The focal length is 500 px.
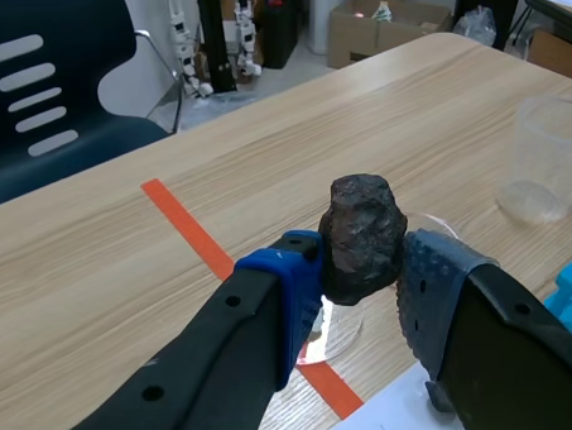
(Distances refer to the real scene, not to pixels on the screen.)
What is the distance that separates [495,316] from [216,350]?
0.055 m

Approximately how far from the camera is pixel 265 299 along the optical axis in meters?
0.107

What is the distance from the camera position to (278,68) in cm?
235.0

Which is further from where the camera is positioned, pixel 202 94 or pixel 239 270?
pixel 202 94

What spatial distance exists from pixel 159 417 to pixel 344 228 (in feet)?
0.263

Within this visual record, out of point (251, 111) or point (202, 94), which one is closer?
point (251, 111)

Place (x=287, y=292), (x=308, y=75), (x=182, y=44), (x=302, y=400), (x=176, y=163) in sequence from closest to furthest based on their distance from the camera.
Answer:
(x=287, y=292)
(x=302, y=400)
(x=176, y=163)
(x=182, y=44)
(x=308, y=75)

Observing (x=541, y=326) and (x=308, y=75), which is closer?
(x=541, y=326)

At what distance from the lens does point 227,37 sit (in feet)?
6.759

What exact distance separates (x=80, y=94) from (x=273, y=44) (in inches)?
52.45

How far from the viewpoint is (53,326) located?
0.392 metres

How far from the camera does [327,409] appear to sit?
0.327 metres

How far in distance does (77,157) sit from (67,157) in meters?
0.022

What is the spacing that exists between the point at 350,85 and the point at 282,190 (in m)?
0.227

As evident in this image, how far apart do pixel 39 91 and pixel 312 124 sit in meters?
0.711

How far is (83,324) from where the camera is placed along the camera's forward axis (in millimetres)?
392

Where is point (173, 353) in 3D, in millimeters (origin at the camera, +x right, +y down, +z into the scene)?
(-20, 24, 86)

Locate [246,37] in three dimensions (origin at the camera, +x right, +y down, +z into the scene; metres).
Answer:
(-0.156, -0.711, 2.050)

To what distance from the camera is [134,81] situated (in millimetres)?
1838

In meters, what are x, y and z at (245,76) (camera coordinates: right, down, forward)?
(-0.174, -0.599, 2.210)

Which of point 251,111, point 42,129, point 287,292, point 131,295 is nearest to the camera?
point 287,292

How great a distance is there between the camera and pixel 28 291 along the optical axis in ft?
1.382

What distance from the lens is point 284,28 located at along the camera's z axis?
2.283 m
